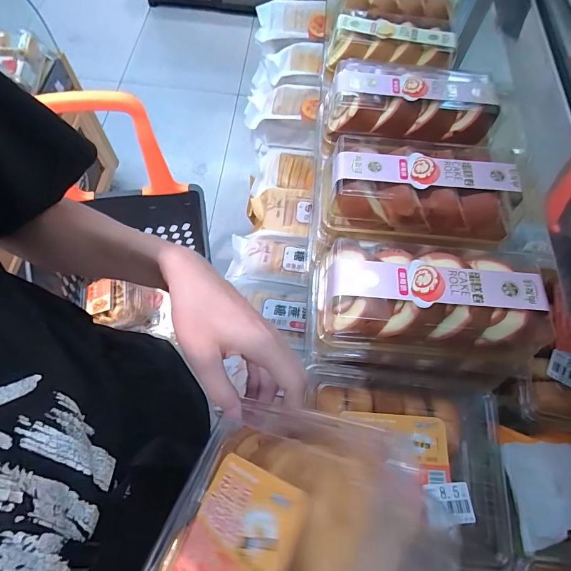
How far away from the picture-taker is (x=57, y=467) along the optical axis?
9.68 inches

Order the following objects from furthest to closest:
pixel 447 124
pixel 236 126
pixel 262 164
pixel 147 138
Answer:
pixel 236 126 > pixel 262 164 > pixel 147 138 > pixel 447 124

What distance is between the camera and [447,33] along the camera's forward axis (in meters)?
0.555

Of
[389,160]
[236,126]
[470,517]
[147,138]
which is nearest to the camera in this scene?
[470,517]

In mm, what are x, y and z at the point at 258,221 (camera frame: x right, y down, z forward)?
(-57, -132, 755)

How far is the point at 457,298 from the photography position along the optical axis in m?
0.310

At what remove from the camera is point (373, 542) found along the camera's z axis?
16.7 cm

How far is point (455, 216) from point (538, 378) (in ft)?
0.595

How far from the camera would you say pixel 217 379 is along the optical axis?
0.845ft

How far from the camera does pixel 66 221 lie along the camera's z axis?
309mm

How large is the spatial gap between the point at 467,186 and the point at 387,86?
0.505 ft

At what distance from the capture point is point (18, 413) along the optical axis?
0.731 ft

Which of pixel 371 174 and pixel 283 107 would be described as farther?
pixel 283 107

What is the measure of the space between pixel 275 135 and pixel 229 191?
0.891 meters

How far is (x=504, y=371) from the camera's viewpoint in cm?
34.8

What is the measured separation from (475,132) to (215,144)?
1418mm

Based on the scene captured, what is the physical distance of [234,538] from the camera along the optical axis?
182 mm

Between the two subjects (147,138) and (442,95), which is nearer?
(442,95)

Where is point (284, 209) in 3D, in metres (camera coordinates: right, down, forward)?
(-0.002, -0.153, 0.733)

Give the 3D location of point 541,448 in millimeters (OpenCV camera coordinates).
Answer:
(238, 151, 338)

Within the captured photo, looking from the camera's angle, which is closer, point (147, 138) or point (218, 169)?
point (147, 138)

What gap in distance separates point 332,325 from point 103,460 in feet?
0.709
